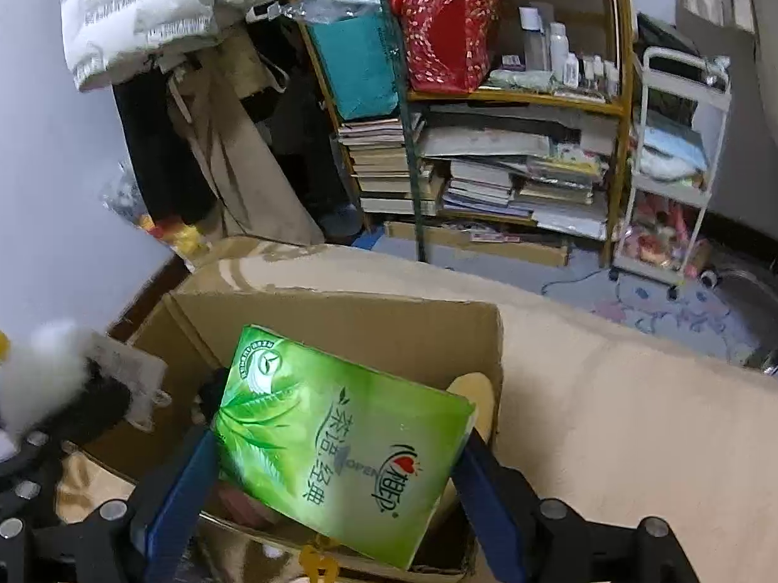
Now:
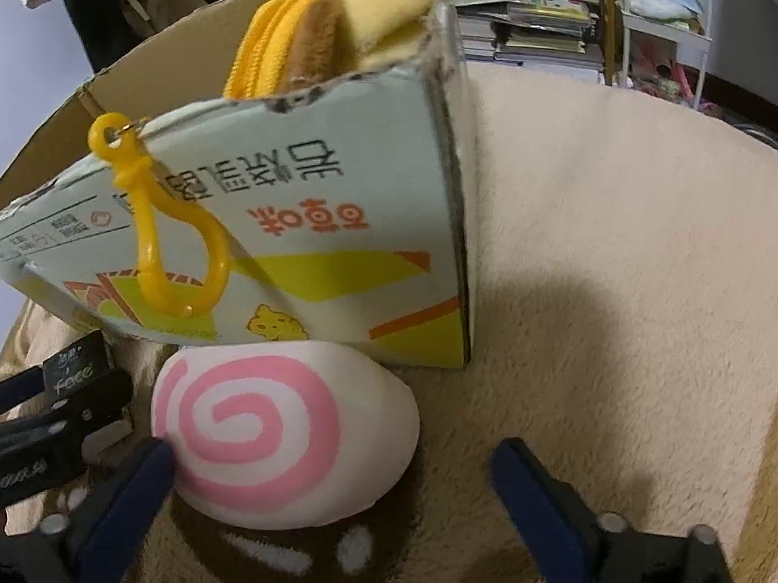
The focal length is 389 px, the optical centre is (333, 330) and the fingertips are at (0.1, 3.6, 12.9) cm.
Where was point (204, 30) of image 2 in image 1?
[305, 309]
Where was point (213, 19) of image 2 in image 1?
[316, 305]
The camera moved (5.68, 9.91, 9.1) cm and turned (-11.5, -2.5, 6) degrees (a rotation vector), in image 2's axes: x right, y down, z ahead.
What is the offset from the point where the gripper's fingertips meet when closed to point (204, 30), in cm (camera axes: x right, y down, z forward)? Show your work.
Match in image 1: (305, 309)
Lens distortion: too large to triangulate
Depth by eye ≈ 15.3 cm
Right of the camera ≈ -6.9 cm
Down from the camera ≈ -16.1 cm
Offset = (right, down, depth) − fingertips = (-6.9, -16.1, 15.3) − (0.1, 3.6, 12.9) = (-7.0, -19.7, 2.4) cm
Between the fingers? no
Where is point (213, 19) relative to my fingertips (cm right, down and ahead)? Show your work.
Match in image 1: (316, 305)
Lens distortion: too large to triangulate
Depth by eye ≈ 14.7 cm
Right of the camera ≈ -6.3 cm
Down from the camera ≈ -16.3 cm
Offset = (right, down, depth) − fingertips = (-6.3, -16.3, 14.7) − (0.1, 3.6, 12.9) = (-6.4, -19.9, 1.8) cm
Between the fingers? no
